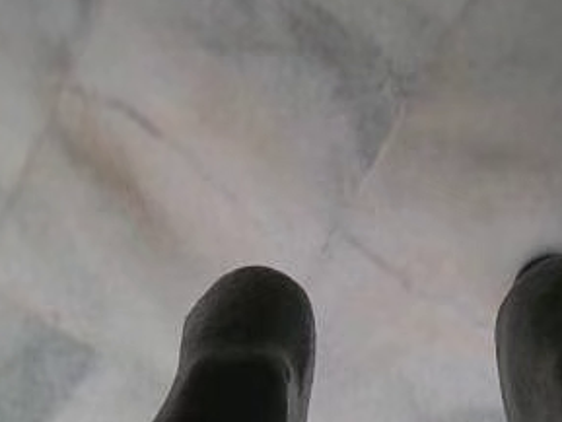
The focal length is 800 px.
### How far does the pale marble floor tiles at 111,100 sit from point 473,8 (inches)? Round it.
11 in

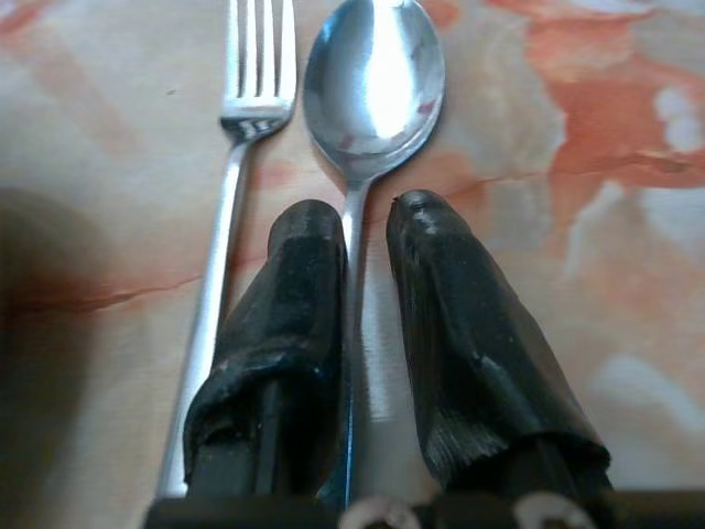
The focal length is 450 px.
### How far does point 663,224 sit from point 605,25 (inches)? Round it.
3 in

